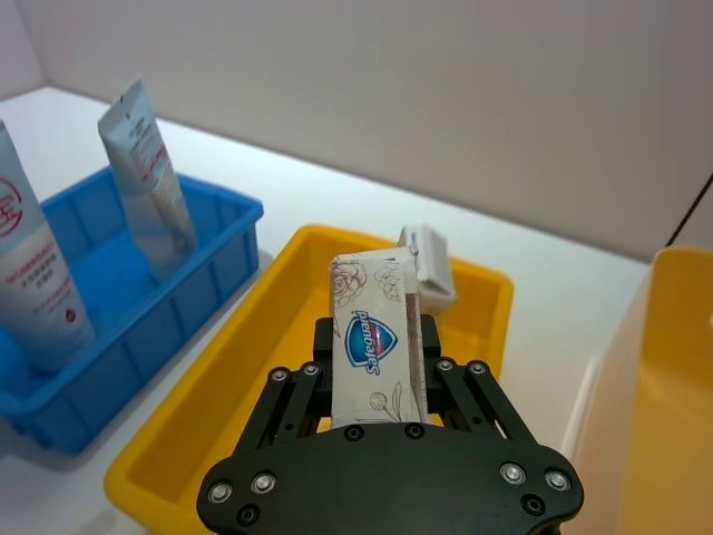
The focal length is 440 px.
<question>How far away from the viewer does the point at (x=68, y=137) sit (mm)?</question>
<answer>That's 597 millimetres.</answer>
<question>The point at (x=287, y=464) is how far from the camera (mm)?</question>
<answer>Somewhere near 111 millimetres.</answer>
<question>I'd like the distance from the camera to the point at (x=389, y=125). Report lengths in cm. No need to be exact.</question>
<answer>50 centimetres, roughly.</answer>
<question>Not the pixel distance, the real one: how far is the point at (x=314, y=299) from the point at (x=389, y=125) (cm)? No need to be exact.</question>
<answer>It comes to 23 centimetres.</answer>
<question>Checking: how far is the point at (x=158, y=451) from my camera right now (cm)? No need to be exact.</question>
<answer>About 24 centimetres from the camera.</answer>
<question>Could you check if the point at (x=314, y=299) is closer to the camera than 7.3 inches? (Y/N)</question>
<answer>N</answer>
